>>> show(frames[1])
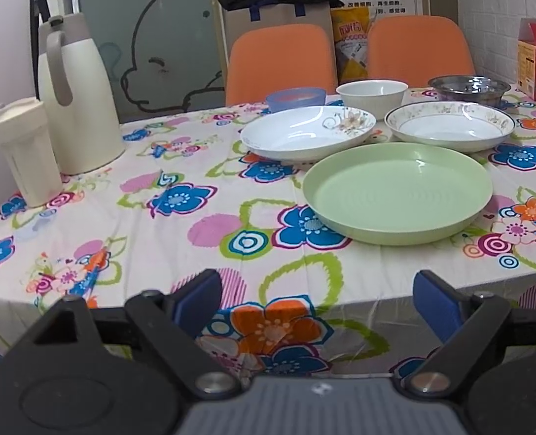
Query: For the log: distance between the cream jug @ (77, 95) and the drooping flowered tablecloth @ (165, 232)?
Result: Best guess: 318 mm.
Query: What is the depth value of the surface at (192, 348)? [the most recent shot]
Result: The depth is 76 mm.
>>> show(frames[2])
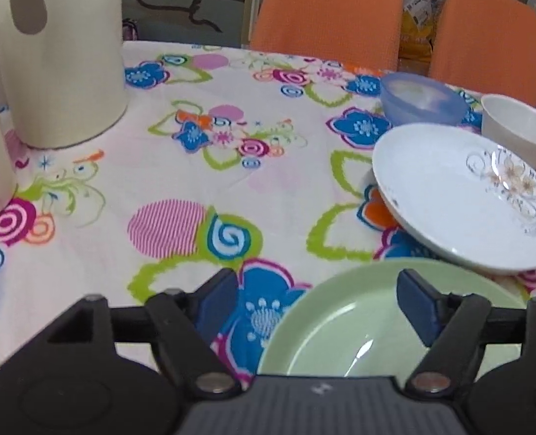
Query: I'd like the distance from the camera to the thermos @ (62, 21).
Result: I'd estimate 224 mm.
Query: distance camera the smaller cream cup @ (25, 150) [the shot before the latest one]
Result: That's 426 mm.
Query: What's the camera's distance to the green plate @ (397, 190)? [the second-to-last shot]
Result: Roughly 344 mm.
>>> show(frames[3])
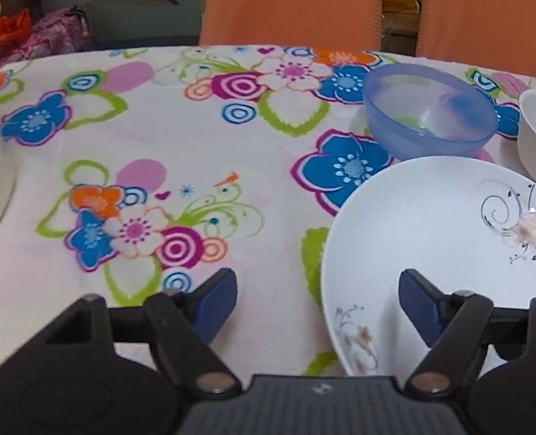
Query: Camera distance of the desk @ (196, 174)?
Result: Somewhere near 238 mm.
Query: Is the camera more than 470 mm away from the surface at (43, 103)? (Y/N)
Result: N
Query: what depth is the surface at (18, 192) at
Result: 226 mm or so.
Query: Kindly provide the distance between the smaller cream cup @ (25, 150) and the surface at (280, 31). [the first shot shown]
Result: The distance is about 902 mm.
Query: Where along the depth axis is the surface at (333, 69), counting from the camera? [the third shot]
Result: Close to 321 mm.
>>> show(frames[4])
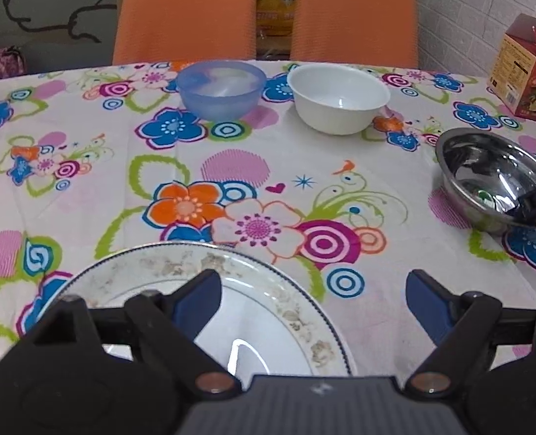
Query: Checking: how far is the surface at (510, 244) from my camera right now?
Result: The depth is 288 mm.
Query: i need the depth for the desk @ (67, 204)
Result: The depth is 293 mm.
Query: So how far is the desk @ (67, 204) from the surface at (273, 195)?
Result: 186 mm
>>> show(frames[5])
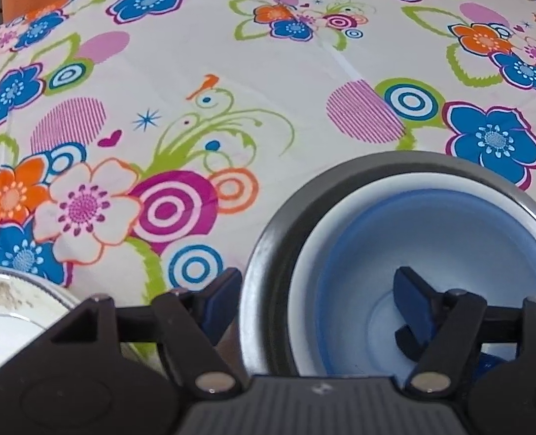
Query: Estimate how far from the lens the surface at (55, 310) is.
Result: That's 128 mm.
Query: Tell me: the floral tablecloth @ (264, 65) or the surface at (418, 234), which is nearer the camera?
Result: The surface at (418, 234), I think.
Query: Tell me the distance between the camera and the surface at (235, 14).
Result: About 295 mm from the camera.
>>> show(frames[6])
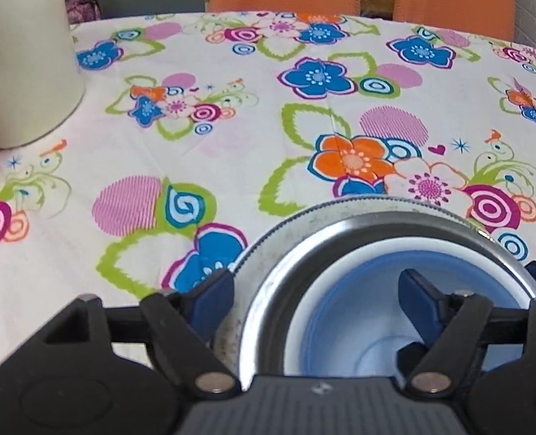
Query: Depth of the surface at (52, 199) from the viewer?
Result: Depth: 256 mm.
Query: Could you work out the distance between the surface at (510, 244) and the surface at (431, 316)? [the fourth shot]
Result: About 242 mm, straight-line.
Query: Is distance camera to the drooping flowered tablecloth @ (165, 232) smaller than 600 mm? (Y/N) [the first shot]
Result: Y
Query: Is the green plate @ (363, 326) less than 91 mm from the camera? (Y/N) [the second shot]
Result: N
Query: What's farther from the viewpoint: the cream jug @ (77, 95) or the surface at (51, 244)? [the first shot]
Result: I think the cream jug @ (77, 95).
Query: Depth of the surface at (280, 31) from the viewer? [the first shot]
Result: 1075 mm, roughly.
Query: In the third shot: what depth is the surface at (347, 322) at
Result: 154 mm or so.
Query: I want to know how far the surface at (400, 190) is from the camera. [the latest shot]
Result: About 262 mm from the camera.
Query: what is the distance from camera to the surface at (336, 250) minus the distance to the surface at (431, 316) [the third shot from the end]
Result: 164 mm behind.
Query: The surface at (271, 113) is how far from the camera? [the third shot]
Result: The camera is 279 mm from the surface at (271, 113).
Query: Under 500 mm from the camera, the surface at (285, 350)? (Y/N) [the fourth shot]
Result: Y
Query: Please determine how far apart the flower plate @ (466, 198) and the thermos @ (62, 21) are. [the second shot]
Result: Estimated: 370 mm.
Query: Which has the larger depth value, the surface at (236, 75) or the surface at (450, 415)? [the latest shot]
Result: The farther one is the surface at (236, 75).
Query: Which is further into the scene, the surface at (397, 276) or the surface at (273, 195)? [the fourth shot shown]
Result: the surface at (273, 195)
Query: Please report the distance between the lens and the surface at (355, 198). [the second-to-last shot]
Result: Around 123 mm.
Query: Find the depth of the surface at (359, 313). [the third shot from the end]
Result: Looks like 239 mm.
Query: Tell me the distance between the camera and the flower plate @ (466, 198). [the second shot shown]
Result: Roughly 287 mm from the viewpoint.
